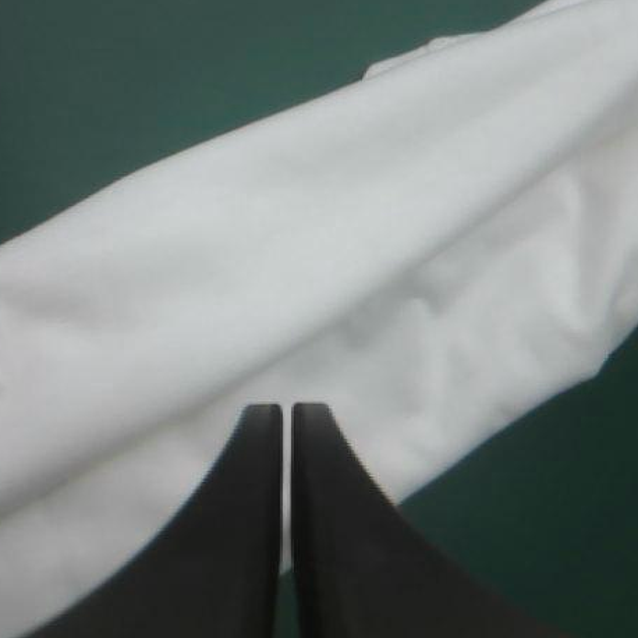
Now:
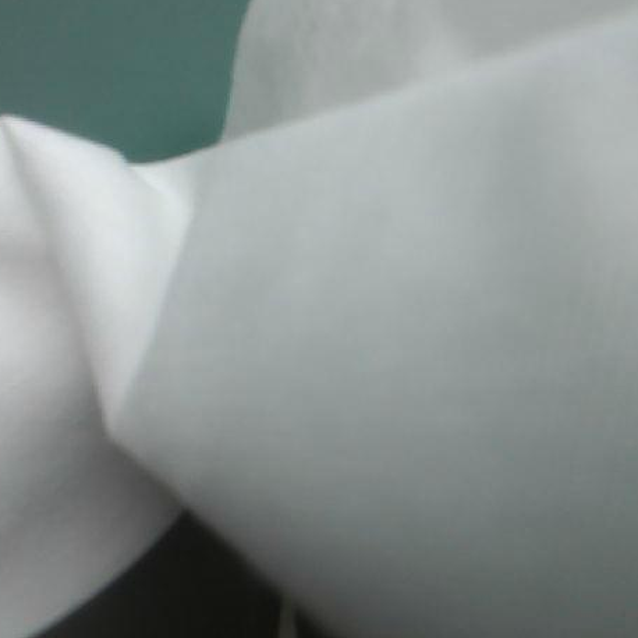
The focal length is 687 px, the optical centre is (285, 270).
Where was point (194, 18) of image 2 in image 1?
[363, 5]
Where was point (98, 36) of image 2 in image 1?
[318, 12]
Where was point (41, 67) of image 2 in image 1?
[291, 25]
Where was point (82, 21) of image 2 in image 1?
[311, 4]
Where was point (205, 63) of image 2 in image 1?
[368, 27]
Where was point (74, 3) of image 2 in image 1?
out of view
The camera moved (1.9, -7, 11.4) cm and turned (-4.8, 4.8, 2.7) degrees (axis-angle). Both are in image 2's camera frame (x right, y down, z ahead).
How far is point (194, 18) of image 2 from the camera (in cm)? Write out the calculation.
In image 1: (363, 5)
Lens distortion: small
Corrected for the turn = (363, 5) rotated by (4.8, -4.8, -2.7) degrees = (293, -64)
Disparity in x = 293 - 194 = 99 px
Pixels from centre = 293 - 285 = 8 px
Depth = (focal length × move right - pixels from centre × move ahead) / disparity = (687 × 1.9 - 8 × 11.4) / 99 = (1305.3 - 91.2) / 99 = 1214.1 / 99 = 12.3 cm
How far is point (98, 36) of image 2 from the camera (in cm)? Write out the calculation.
In image 1: (318, 12)
Lens distortion: small
Corrected for the turn = (318, 12) rotated by (4.8, -4.8, -2.7) degrees = (247, -56)
Disparity in x = 247 - 98 = 149 px
Pixels from centre = 247 - 285 = -38 px
Depth = (focal length × move right - pixels from centre × move ahead) / disparity = (687 × 1.9 - (-38) × 11.4) / 149 = (1305.3 - (-433.2)) / 149 = 1738.5 / 149 = 11.7 cm
